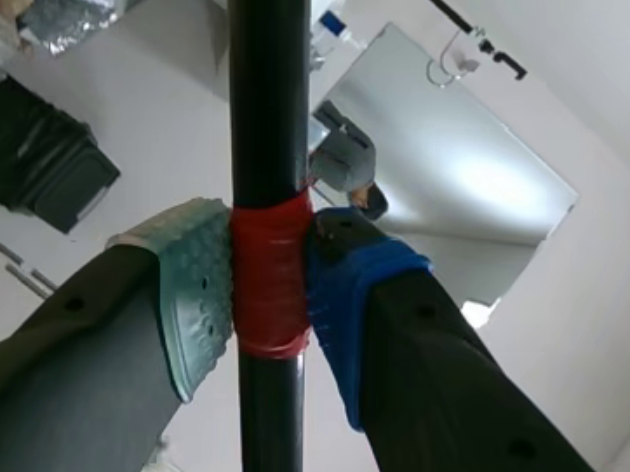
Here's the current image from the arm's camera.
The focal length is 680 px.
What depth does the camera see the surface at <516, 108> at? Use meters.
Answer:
Approximately 2.364 m.
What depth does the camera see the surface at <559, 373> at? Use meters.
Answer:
Approximately 2.403 m.
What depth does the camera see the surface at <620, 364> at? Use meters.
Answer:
Approximately 2.426 m.
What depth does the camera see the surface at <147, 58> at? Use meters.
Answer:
Approximately 2.197 m.
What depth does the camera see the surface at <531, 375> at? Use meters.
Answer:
Approximately 2.393 m.
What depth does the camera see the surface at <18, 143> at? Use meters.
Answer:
Approximately 1.896 m.
